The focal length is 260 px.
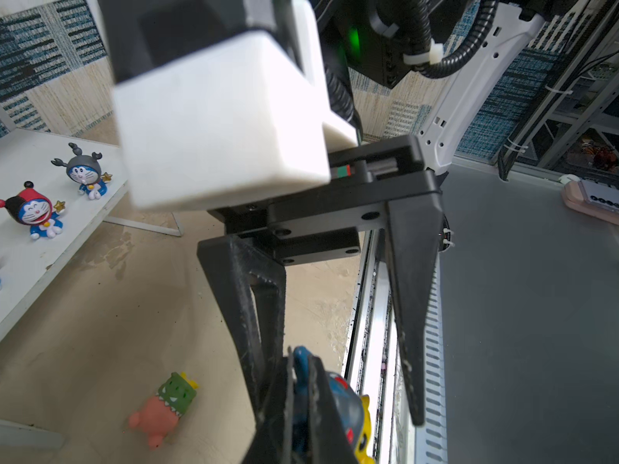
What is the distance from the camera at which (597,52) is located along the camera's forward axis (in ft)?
1.62

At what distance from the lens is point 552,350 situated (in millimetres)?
414

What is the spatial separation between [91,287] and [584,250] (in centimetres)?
91.6

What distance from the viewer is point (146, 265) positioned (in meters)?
0.43

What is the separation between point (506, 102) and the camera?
2.007ft

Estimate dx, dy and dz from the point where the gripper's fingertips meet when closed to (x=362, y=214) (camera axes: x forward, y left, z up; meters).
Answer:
(0.013, -0.025, 0.055)

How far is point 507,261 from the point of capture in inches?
20.14

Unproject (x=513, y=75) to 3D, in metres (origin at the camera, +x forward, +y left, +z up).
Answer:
(0.572, -0.450, 0.323)

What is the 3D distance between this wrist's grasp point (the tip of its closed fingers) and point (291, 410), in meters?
0.03

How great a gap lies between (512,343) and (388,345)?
0.647 ft

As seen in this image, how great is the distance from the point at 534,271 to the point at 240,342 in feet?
1.97

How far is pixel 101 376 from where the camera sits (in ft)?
1.09

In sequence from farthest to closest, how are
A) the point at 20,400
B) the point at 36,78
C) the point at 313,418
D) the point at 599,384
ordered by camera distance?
the point at 36,78, the point at 599,384, the point at 20,400, the point at 313,418

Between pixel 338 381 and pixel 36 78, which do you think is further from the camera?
pixel 36 78

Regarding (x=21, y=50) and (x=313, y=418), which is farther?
(x=21, y=50)

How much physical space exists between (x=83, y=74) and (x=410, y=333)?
0.87 metres

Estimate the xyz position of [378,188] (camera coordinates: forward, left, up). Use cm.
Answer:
(10.3, -2.7, 1.6)

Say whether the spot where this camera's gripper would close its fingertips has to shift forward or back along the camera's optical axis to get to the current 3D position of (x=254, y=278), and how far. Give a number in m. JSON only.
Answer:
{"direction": "forward", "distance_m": 0.035}

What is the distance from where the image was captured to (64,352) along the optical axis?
1.128 feet

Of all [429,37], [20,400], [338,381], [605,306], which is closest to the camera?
[338,381]

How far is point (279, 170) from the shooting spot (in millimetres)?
41

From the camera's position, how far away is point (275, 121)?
0.04 meters

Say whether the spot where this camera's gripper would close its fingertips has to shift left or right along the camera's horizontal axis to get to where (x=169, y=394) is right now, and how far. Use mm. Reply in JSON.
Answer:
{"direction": "left", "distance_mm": 156}

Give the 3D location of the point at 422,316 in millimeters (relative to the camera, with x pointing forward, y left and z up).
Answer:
(97, -41, -29)

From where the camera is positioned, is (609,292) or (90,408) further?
(609,292)

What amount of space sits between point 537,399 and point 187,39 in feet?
1.74

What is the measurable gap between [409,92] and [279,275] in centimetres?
66.1
